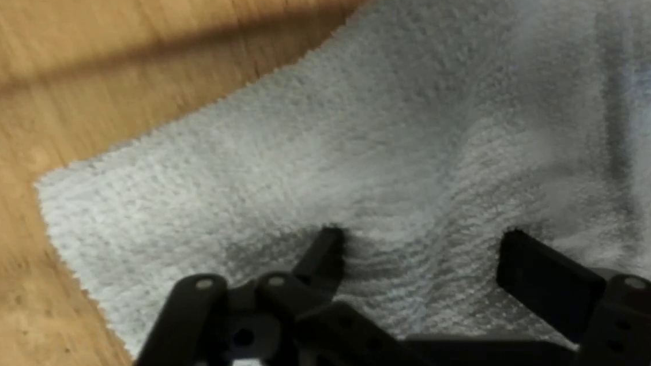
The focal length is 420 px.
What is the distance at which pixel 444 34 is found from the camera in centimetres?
13.2

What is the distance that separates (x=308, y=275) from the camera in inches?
4.71

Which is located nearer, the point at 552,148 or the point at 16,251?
the point at 552,148

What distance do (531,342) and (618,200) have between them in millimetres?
80

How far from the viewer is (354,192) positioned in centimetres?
14.2

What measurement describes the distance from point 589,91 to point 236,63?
119 mm

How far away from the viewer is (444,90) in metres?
0.14

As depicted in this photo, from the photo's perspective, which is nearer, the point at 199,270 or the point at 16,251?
the point at 199,270

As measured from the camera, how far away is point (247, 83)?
0.15 metres

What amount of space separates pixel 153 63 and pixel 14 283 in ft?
0.36

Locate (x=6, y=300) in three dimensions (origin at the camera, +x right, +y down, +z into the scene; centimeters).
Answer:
(-13.2, 4.9, 18.1)

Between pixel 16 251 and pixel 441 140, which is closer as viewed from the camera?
pixel 441 140

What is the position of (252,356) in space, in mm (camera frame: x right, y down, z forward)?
(-20, 47, 116)

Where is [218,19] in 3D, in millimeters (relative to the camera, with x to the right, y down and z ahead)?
(-36, -55, 145)

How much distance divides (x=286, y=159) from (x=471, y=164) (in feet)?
0.20

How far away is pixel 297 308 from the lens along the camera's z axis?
0.10m

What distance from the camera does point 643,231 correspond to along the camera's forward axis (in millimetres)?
145

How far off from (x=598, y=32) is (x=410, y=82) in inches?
2.47

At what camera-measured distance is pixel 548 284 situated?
0.390ft

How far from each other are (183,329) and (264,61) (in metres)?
0.09

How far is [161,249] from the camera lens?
15.0cm
